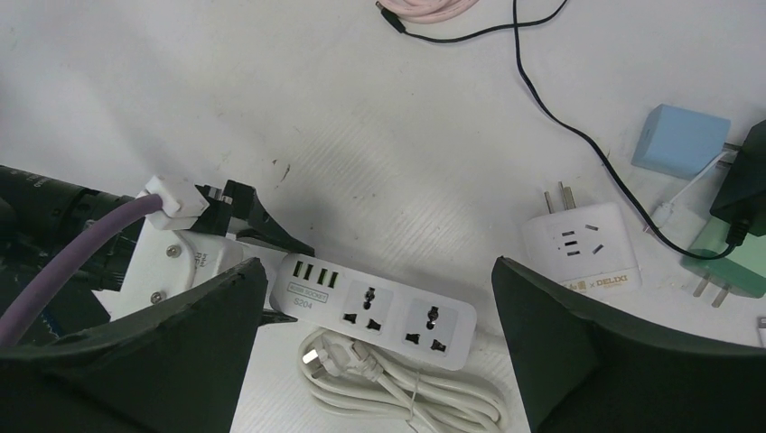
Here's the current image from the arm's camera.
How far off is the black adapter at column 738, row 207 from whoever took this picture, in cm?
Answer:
23 cm.
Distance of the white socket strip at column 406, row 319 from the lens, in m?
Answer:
0.27 m.
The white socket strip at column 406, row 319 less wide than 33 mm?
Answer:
Nope.
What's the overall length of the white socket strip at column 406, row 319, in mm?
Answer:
146 mm.
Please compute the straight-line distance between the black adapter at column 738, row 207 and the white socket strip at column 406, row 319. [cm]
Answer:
22 cm.
